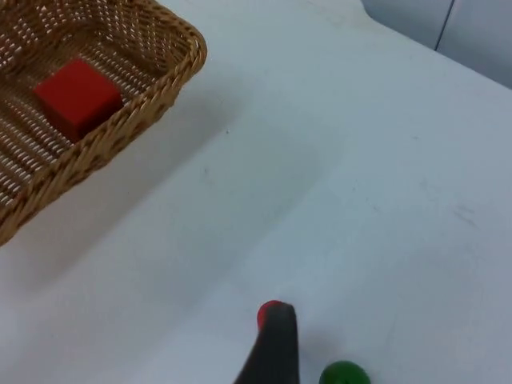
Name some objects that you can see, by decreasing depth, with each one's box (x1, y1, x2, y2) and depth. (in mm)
- brown wicker basket: [0, 0, 206, 245], 554 mm
- red cube: [34, 59, 122, 142], 466 mm

